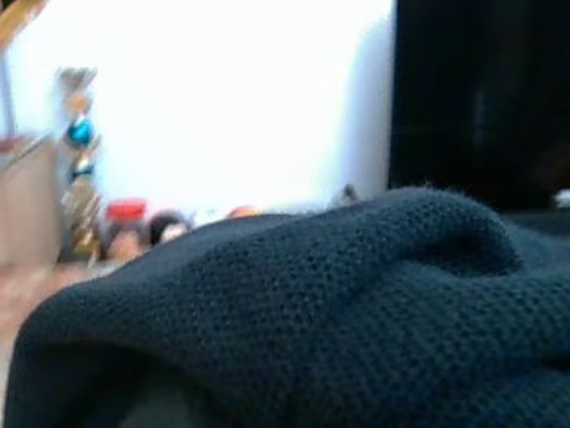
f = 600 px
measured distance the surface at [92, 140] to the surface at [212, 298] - 1.414 m.
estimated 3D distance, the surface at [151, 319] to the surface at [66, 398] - 0.038 m.
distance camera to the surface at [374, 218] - 0.067 m.
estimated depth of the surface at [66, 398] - 0.091 m.
